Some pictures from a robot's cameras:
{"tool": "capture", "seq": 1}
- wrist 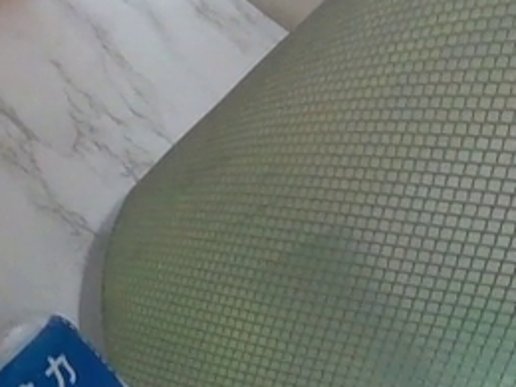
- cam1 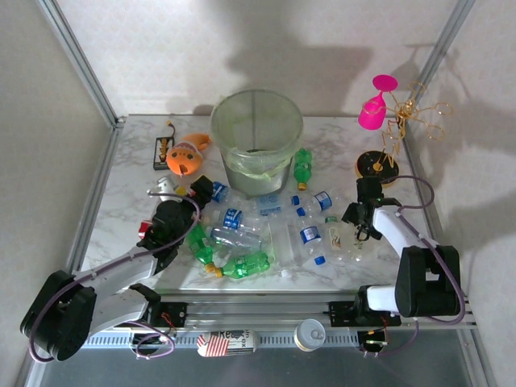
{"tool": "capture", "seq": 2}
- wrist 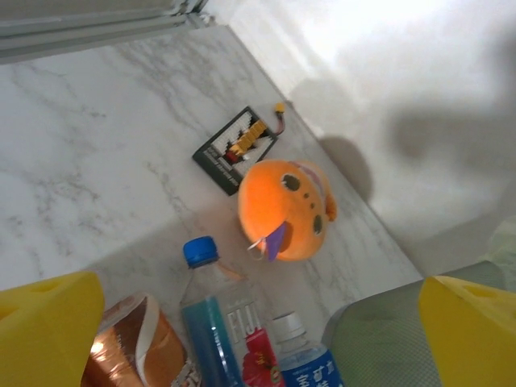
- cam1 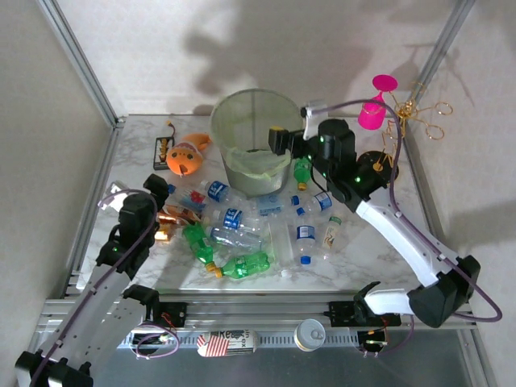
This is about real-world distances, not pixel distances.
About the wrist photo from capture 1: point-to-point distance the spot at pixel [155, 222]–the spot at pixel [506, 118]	140 millimeters
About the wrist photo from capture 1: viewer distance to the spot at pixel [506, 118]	183 millimeters
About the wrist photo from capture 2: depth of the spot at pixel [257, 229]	322 millimeters
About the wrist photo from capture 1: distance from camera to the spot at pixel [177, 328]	261 millimeters
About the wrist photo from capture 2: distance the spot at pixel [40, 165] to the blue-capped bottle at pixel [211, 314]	190 millimeters
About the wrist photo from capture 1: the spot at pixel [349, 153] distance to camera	216 millimeters
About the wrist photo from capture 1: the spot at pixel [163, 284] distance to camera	269 millimeters
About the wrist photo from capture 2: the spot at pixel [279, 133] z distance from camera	504 millimeters
